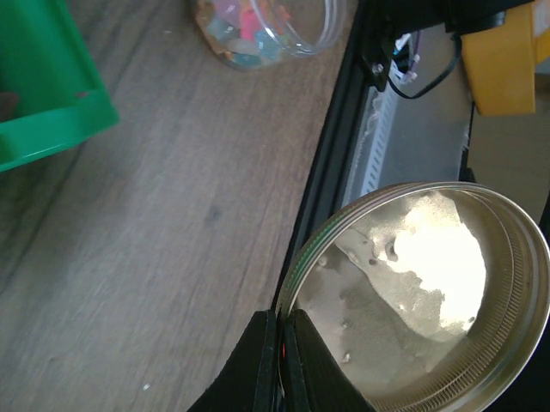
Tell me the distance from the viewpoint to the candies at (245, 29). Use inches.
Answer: 8.4 in
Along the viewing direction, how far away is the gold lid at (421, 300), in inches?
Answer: 4.3 in
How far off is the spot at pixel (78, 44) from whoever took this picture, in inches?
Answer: 5.1 in
